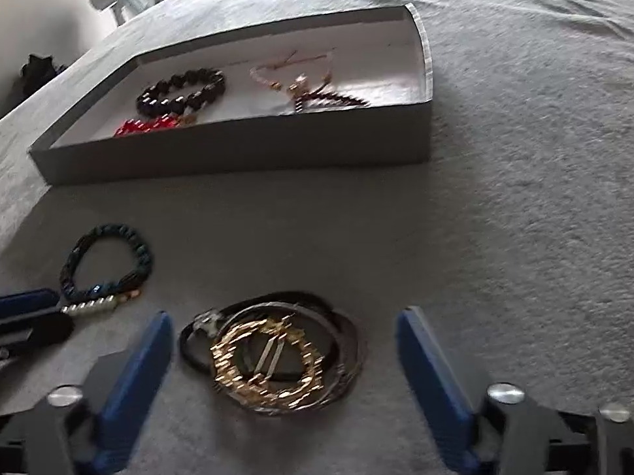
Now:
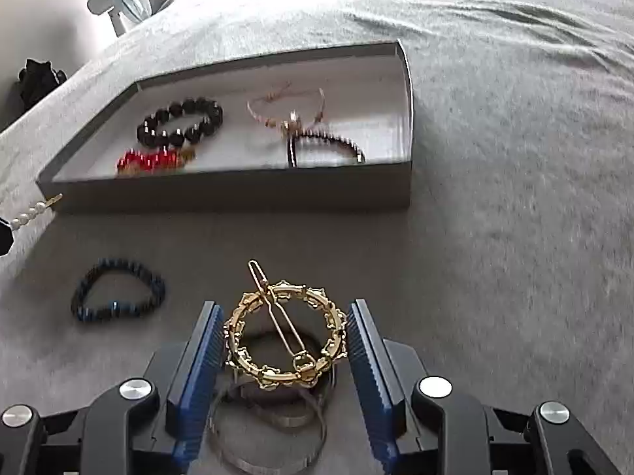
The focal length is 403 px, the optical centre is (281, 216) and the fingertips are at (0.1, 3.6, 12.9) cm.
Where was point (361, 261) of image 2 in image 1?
[380, 215]
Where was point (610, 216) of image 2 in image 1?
out of view
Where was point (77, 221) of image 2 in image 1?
[71, 192]
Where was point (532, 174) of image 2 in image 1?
[557, 126]
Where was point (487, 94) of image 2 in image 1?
[502, 55]
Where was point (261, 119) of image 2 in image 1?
[266, 82]
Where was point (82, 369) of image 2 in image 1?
[66, 342]
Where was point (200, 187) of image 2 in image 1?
[201, 143]
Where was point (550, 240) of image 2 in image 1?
[585, 191]
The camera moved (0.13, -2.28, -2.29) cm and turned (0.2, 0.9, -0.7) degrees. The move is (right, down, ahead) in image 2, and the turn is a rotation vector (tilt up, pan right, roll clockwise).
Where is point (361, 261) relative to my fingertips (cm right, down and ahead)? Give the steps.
In image 1: (380, 215)
Lens distortion: small
Corrected for the turn = (380, 215) rotated by (-0.2, -0.9, 0.7) degrees = (373, 218)
Parallax in y = 218 - 261 = -43 px
Pixels from centre = 218 - 216 = 2 px
Depth = (focal length * move down - pixels from centre * move ahead) / parallax = (403 * (-2.28) - 2 * (-2.29)) / (-43) = (-918.84 - (-4.58)) / (-43) = -914.26 / (-43) = 21.3 cm
Right of the camera = (x - centre x) * depth / focal length = (361 - 281) * 21.3 / 403 = 4.2 cm
Down from the camera = (y - centre y) * depth / focal length = (261 - 216) * 21.3 / 403 = 2.4 cm
From the fingertips = (right, down, depth) - fingertips = (4.2, 2.4, 21.3) - (0.1, 3.6, 12.9) = (4.1, -1.2, 8.4) cm
Between the fingers? no
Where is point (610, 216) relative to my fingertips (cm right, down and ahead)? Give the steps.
In image 1: out of view, so can't triangulate
Depth: about 17.4 cm
Right of the camera: about 18.9 cm
Down from the camera: about 0.0 cm
From the fingertips = (right, down, depth) - fingertips = (18.9, 0.0, 17.4) - (0.1, 3.6, 12.9) = (18.8, -3.6, 4.5) cm
Between the fingers? no
